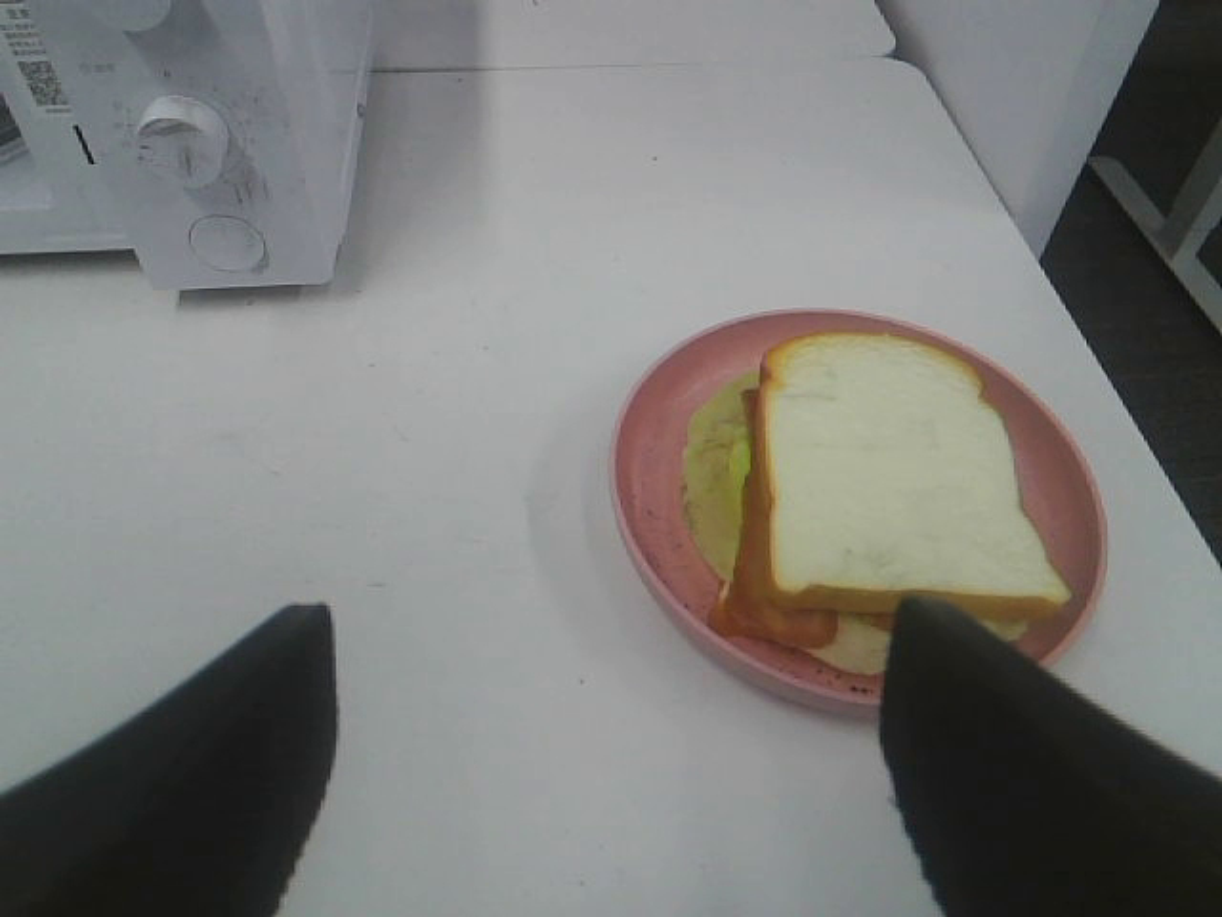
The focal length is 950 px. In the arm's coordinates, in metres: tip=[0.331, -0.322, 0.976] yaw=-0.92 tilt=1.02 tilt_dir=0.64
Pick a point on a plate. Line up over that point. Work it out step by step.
Plate: at (661, 518)
Where the gripper would land: below the picture
Offset right in the picture ≈ 0.034 m
Offset up in the picture ≈ 0.175 m
Picture right, in the arm's axes = (cos(yaw), sin(yaw)) = (cos(-0.92), sin(-0.92)) = (0.606, -0.796)
Picture up, in the arm's axes = (-sin(yaw), cos(yaw)) = (0.796, 0.606)
Move = offset right × picture right + offset up × picture up = 0.034 × (0.606, -0.796) + 0.175 × (0.796, 0.606) = (0.160, 0.079) m
Goal = tip + move = (0.331, -0.322) + (0.160, 0.079) = (0.491, -0.243) m
Length of the move = √(0.160² + 0.079²) = 0.178 m
Lined up before moving (within 0.02 m)? 0.178 ≥ 0.02, so no
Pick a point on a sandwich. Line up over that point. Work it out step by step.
Sandwich: at (888, 488)
Where the gripper would land: below the picture
Offset right in the picture ≈ 0.120 m
Offset up in the picture ≈ 0.161 m
Picture right, in the arm's axes = (cos(yaw), sin(yaw)) = (cos(-0.92), sin(-0.92)) = (0.606, -0.796)
Picture up, in the arm's axes = (-sin(yaw), cos(yaw)) = (0.796, 0.606)
Move = offset right × picture right + offset up × picture up = 0.120 × (0.606, -0.796) + 0.161 × (0.796, 0.606) = (0.201, 0.002) m
Goal = tip + move = (0.331, -0.322) + (0.201, 0.002) = (0.532, -0.320) m
Length of the move = √(0.201² + 0.002²) = 0.201 m
Lined up before moving (within 0.02 m)? 0.201 ≥ 0.02, so no
